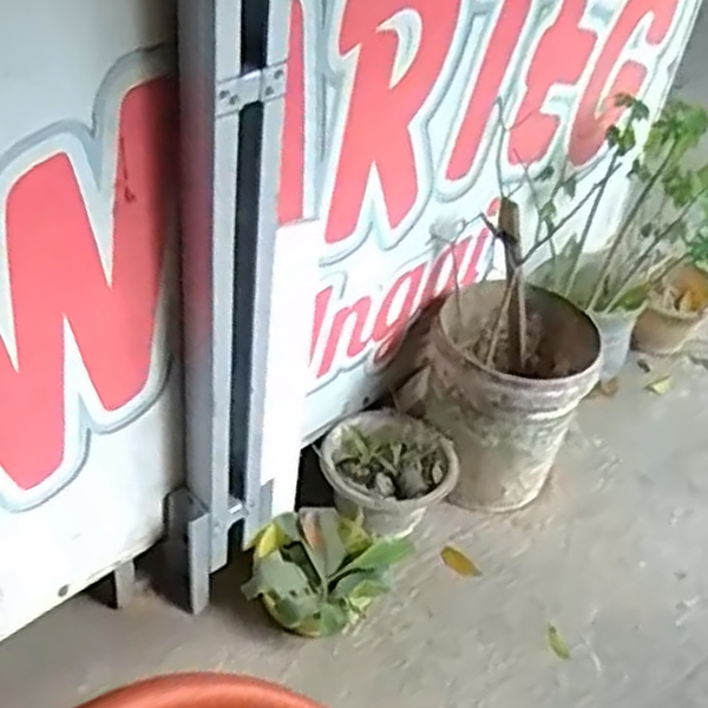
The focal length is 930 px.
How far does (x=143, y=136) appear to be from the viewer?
1077 mm

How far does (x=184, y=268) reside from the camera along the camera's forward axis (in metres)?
1.231

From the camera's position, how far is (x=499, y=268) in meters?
1.756

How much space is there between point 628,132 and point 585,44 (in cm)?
23.9

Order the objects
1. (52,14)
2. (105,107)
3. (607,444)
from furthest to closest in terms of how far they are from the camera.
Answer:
1. (607,444)
2. (105,107)
3. (52,14)

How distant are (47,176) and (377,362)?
87.4 cm

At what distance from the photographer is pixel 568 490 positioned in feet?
6.232

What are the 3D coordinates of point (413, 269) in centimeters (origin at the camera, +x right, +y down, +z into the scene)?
(10.3, -14.8, 169.2)

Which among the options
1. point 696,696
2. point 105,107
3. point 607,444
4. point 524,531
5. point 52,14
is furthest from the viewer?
point 607,444

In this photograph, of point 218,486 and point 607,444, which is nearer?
point 218,486

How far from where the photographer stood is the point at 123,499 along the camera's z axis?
53.86 inches

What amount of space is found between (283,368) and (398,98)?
0.452 metres

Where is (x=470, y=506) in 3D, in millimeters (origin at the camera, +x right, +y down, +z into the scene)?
(223, 298, 1814)

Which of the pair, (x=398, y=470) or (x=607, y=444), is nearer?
(x=398, y=470)

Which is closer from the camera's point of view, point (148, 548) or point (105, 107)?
point (105, 107)

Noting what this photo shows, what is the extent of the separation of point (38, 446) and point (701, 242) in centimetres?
140.4

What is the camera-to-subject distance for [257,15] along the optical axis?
100.5 centimetres

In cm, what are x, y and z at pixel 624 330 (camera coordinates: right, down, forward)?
(57.5, -4.5, 206.5)

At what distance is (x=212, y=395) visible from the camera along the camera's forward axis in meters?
1.341

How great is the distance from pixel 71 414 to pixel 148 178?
0.329 m

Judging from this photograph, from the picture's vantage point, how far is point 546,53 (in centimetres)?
166.0

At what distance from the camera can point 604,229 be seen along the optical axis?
2.062 metres

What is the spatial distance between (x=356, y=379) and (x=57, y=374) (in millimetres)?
686
